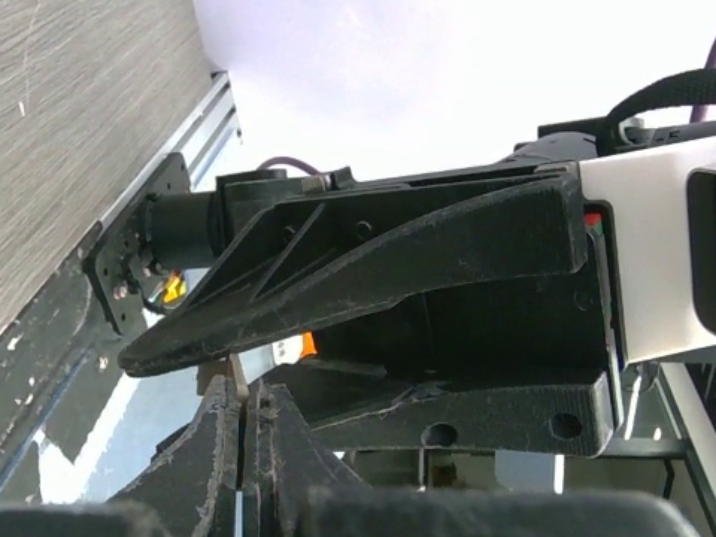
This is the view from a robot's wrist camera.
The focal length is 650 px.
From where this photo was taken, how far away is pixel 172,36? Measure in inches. It's 24.2 in away.
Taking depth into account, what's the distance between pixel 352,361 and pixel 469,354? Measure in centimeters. My estimate is 3.7 cm.
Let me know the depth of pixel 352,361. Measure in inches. It's 8.3 in away.
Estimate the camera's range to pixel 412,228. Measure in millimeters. 167 mm.
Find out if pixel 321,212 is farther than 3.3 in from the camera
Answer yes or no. Yes
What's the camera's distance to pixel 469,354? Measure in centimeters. Close to 19.9 cm.
